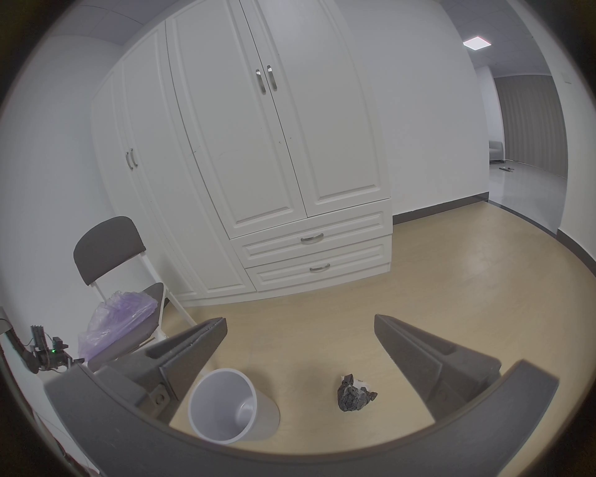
the spot at column 305, row 387 camera distance - 46.4cm.
the spot at column 235, row 238 depth (from camera) - 76.0cm.
farther target (the spot at column 254, row 279, the spot at column 332, row 98) - The spot at column 254, row 279.
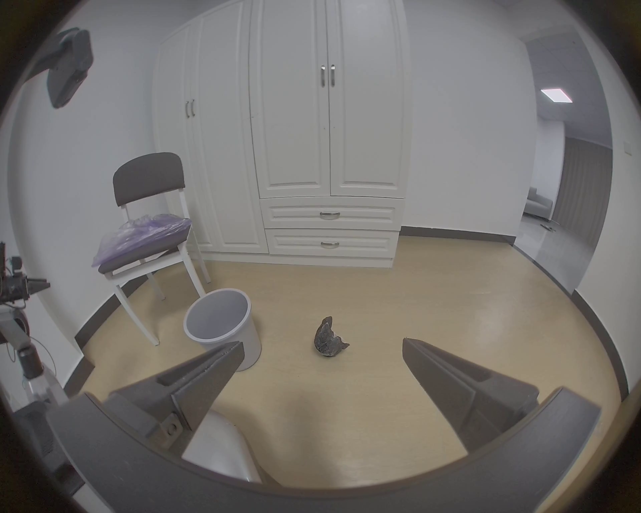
the spot at column 303, row 302 camera distance - 84.0cm.
the spot at column 274, row 230 depth (from camera) - 101.6cm.
farther target (the spot at column 469, row 202, the spot at column 381, row 186) - The spot at column 469, row 202.
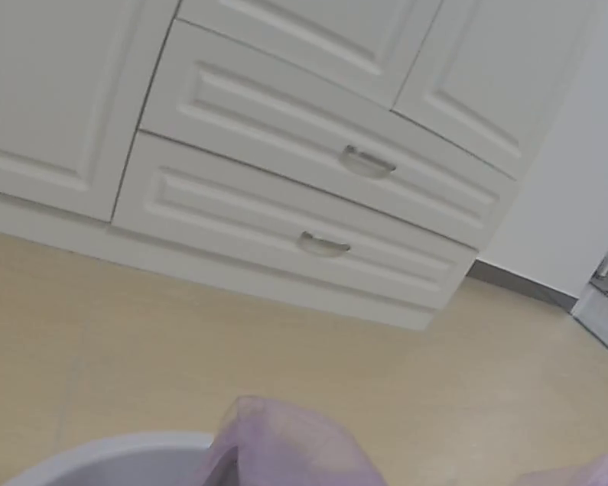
the spot at column 388, row 401 camera distance - 69.1cm.
the spot at column 564, row 125 depth (from camera) - 150.3cm.
farther target (the spot at column 121, row 9, the spot at column 551, row 277) - The spot at column 551, row 277.
